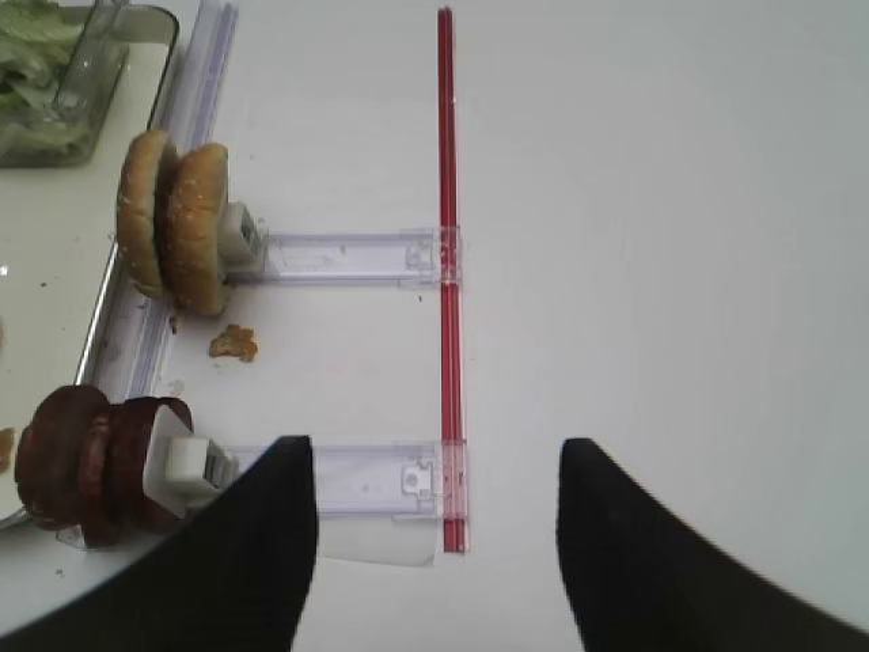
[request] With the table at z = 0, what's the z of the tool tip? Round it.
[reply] 21 cm
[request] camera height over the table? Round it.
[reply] 33 cm
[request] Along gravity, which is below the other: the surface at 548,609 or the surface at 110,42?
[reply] the surface at 548,609
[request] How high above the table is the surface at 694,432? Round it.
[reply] 0 cm
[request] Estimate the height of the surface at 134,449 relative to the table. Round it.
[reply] 6 cm
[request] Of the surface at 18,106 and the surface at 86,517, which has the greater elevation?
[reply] the surface at 86,517
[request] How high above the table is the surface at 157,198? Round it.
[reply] 8 cm
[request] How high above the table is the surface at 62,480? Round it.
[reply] 6 cm
